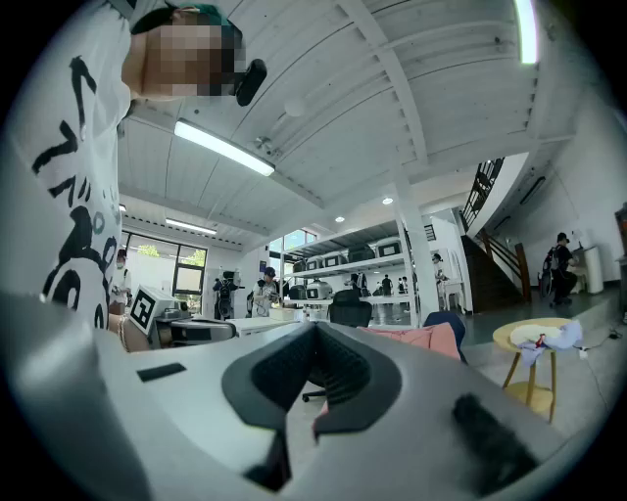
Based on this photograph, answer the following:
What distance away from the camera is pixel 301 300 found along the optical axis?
2.132 meters

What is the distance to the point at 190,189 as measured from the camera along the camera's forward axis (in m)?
2.172

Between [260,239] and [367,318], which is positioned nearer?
[367,318]

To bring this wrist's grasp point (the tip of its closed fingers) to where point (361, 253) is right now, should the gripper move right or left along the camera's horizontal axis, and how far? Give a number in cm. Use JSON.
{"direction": "right", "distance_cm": 56.7}

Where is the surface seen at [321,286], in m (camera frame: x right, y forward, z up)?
(0.078, 2.206, -0.529)

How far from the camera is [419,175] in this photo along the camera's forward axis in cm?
182.7

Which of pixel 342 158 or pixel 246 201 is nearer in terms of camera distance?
pixel 342 158

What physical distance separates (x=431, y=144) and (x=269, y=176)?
240.2cm

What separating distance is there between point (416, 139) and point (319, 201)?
1.960 metres

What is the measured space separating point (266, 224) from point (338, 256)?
263.9 centimetres

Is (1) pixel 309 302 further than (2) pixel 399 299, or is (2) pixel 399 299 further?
(1) pixel 309 302

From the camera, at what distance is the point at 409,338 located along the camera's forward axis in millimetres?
776

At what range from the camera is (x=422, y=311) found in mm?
1485

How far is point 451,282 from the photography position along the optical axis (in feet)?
9.274

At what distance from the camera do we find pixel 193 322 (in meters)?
0.196

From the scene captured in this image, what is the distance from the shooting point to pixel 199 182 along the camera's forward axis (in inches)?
81.57

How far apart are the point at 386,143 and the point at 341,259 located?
1725mm

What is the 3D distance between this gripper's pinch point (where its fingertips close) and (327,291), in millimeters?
2241

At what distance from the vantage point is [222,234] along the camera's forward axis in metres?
4.308

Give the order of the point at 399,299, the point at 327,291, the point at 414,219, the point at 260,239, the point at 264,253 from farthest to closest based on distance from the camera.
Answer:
1. the point at 264,253
2. the point at 260,239
3. the point at 327,291
4. the point at 414,219
5. the point at 399,299

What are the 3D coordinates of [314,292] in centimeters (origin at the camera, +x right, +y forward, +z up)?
(-2.5, 220.5, -62.0)

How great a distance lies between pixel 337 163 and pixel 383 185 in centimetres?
81.2

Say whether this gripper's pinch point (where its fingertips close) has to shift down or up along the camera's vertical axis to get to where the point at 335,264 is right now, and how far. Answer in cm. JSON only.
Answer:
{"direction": "down", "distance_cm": 13.0}

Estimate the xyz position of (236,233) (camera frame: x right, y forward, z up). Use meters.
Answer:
(-2.509, 4.322, 0.560)

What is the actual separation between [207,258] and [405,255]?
216.32 inches

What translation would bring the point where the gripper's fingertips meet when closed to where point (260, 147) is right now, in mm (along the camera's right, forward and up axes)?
(-572, 1184, 1121)

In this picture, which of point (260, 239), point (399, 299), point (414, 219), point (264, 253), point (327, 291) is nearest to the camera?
point (399, 299)
